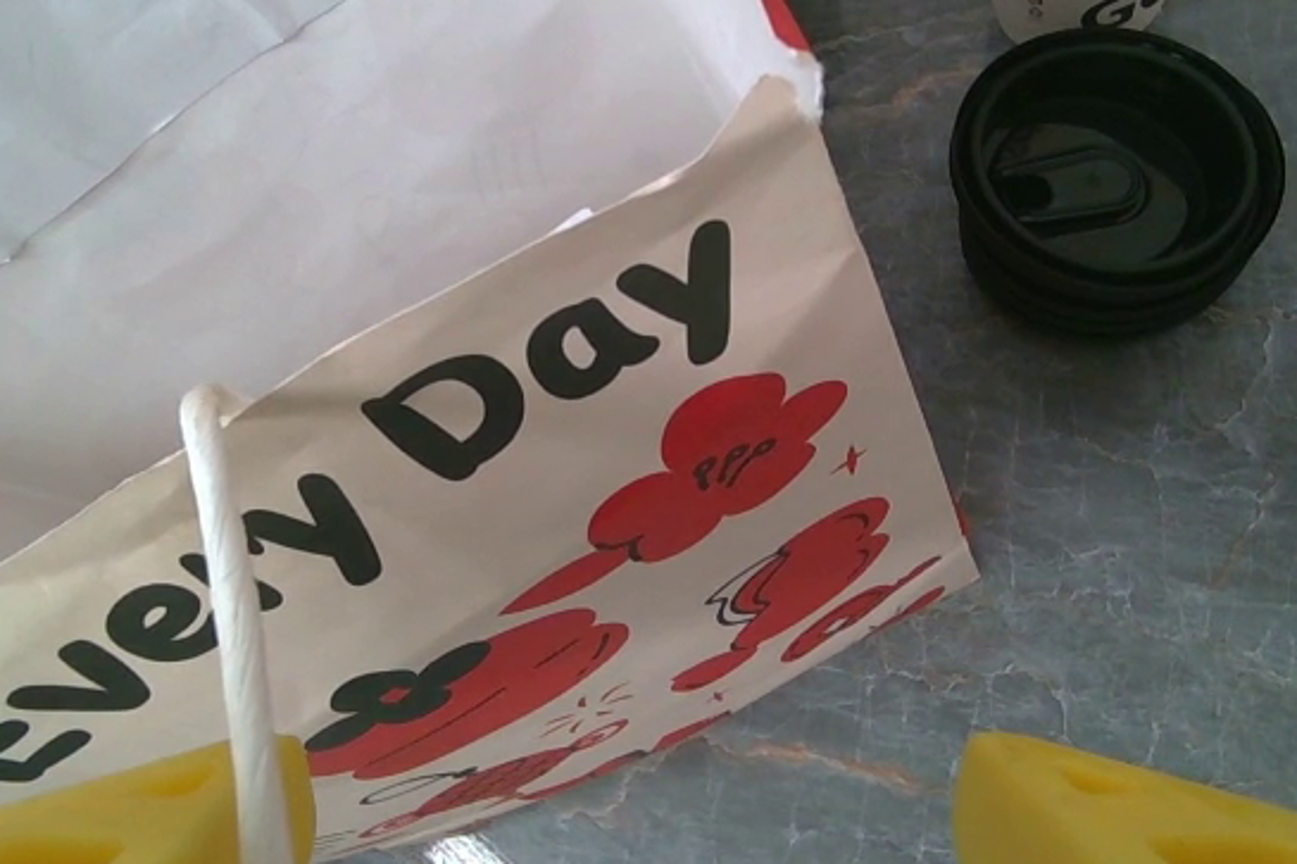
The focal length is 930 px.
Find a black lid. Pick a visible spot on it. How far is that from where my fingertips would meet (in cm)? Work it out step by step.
Where the fingertips would meet: at (632, 775), depth ≈ 9.3 cm
Black lid: at (1119, 170), depth ≈ 28.4 cm
Forward = object depth - fingertip depth = 28.4 - 9.3 = 19.1 cm
Right of the fingertips ≈ 15.1 cm
Down from the fingertips ≈ -11.4 cm
Distance = √(forward² + right² + down²) = √(19.1² + 15.1² + (-11.4)²) = 26.9 cm
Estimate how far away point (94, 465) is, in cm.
22.5
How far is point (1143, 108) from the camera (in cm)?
28.8
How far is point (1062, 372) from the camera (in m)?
0.316
